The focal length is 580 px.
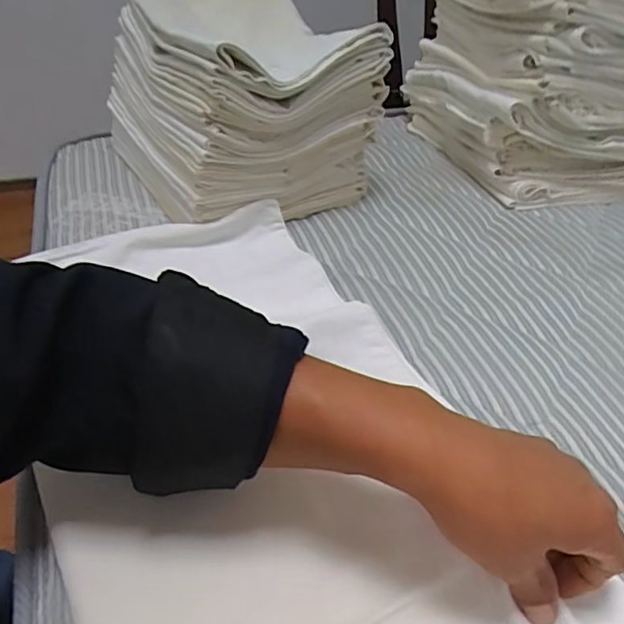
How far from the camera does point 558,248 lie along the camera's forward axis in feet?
1.84

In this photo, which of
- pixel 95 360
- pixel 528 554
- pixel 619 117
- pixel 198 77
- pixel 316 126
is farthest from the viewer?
pixel 619 117

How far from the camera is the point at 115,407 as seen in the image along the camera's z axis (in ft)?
0.92

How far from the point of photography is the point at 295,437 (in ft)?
0.95

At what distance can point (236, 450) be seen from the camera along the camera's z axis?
30.1 cm

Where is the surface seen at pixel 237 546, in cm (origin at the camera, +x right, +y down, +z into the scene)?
(-4.2, 13.3, 32.7)

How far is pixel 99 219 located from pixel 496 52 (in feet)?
1.37

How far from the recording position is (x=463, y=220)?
0.58 metres

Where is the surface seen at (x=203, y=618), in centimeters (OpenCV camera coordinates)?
(-5.6, 15.8, 29.8)

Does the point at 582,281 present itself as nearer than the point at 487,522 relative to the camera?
No

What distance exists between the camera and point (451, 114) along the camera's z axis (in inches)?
24.84

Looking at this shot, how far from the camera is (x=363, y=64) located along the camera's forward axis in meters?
0.46

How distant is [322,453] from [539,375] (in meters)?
0.23

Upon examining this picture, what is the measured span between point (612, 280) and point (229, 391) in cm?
40.7

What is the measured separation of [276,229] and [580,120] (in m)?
0.31

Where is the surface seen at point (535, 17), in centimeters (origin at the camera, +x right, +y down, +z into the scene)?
(19.2, -25.3, 49.8)

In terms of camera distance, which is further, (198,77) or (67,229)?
(67,229)

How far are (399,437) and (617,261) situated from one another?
0.38 meters

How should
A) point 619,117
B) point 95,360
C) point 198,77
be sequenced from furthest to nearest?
point 619,117
point 198,77
point 95,360

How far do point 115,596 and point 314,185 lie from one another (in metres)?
0.38

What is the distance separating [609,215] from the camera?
1.990 ft

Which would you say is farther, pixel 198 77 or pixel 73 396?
pixel 198 77

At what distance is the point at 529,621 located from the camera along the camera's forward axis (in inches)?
12.61
